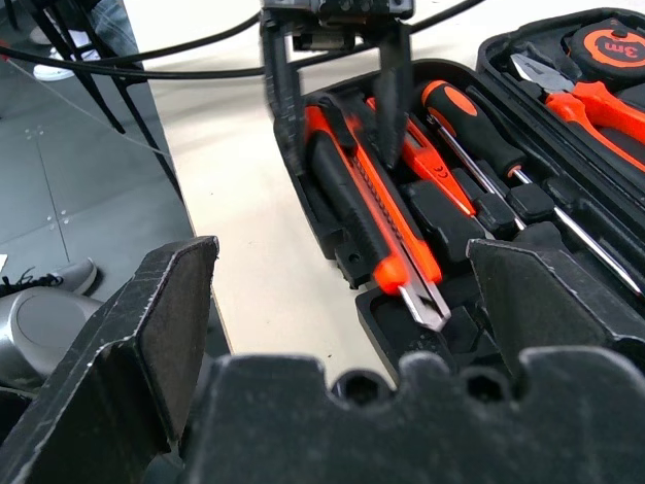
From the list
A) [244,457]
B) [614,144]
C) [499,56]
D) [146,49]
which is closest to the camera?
[244,457]

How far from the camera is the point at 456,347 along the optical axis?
17.5 centimetres

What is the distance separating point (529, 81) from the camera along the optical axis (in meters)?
0.263

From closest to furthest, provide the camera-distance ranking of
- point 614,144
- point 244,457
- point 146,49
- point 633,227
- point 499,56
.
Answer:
point 244,457 → point 633,227 → point 614,144 → point 499,56 → point 146,49

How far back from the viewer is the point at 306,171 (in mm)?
226

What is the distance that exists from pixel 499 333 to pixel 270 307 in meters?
0.133

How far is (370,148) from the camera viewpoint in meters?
0.230

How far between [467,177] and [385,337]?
110 millimetres

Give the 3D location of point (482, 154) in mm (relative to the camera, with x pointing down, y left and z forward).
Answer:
(-51, -93, 237)

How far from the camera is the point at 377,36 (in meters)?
0.224

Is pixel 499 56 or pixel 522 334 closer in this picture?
pixel 522 334

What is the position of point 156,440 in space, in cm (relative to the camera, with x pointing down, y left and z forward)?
(3.3, 2.8, 6.7)

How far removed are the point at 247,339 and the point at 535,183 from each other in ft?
0.579

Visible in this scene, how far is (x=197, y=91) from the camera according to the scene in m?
0.306

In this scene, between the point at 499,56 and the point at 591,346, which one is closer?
the point at 591,346

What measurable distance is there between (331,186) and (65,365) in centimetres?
16.7

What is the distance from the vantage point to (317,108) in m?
0.237

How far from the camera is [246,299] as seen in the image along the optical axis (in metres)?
0.209

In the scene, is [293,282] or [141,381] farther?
[293,282]

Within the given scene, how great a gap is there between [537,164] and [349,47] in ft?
0.411

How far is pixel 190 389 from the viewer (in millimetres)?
76

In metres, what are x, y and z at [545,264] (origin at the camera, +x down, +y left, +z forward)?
(0.004, -0.040, 0.073)

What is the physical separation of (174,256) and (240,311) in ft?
0.442
